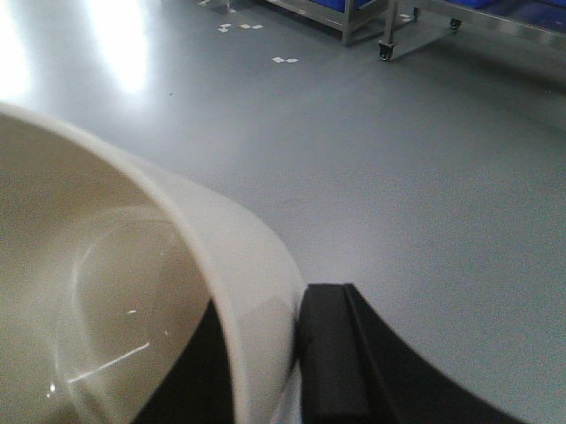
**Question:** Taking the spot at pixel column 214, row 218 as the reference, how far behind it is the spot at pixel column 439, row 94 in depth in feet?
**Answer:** 6.7 ft

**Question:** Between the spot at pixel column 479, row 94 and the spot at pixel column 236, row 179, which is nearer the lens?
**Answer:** the spot at pixel column 236, row 179

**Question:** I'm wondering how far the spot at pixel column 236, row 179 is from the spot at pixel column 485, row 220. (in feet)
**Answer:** 2.9 ft

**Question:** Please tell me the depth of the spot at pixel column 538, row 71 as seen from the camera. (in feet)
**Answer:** 7.6 ft

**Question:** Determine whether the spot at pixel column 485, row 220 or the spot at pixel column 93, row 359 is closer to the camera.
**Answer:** the spot at pixel column 93, row 359

